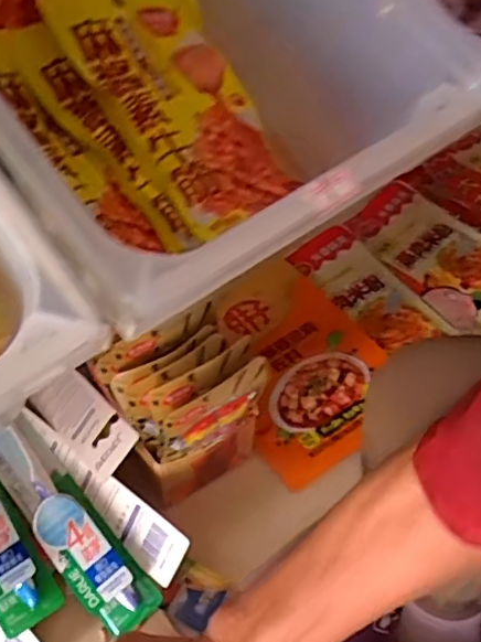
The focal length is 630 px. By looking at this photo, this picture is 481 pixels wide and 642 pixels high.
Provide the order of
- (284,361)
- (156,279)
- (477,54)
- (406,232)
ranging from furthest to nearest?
(406,232) → (284,361) → (477,54) → (156,279)

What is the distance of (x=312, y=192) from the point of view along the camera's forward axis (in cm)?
25.5

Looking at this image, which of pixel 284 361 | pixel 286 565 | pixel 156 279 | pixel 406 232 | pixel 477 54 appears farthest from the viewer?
pixel 406 232

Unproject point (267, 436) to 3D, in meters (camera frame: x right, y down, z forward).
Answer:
(0.022, 0.095, 0.509)

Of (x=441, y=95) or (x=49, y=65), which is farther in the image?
(x=49, y=65)

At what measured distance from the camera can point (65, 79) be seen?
347mm

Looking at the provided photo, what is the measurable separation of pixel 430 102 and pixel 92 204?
169 millimetres

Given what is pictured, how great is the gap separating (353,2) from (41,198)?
18.8 cm

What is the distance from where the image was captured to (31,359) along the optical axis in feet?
0.691

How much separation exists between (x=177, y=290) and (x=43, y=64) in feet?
0.597

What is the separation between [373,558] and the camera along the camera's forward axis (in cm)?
29.3

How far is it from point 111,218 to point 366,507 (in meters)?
0.193

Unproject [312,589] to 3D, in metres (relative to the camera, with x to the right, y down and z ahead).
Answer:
(0.036, 0.133, 0.302)

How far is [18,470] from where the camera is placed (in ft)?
1.417

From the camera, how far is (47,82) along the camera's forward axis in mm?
343

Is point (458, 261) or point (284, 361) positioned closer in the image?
point (284, 361)

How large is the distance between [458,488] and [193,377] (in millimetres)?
169

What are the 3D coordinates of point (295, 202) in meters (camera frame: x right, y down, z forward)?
(0.021, -0.046, 0.253)

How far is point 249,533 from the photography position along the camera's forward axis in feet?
1.503

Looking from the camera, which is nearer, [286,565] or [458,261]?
[286,565]

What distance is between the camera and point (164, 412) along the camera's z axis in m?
0.378

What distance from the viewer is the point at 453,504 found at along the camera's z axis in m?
0.274

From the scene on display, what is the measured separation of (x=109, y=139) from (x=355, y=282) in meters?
0.332
